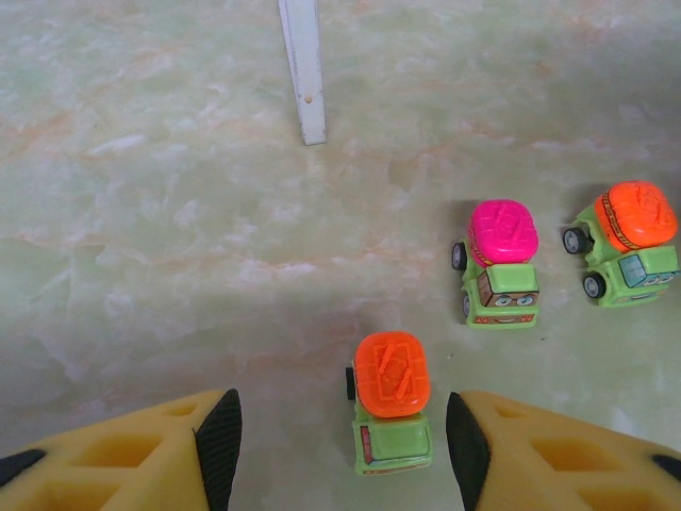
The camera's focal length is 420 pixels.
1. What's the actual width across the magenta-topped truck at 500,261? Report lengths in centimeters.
Approximately 3.5 cm.
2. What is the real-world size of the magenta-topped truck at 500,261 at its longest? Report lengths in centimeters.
Around 5.4 cm, longest side.
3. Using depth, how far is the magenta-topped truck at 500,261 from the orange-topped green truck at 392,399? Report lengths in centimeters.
I'd say 7.1 cm.
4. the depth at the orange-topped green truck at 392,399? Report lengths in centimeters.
14.1 cm or so.
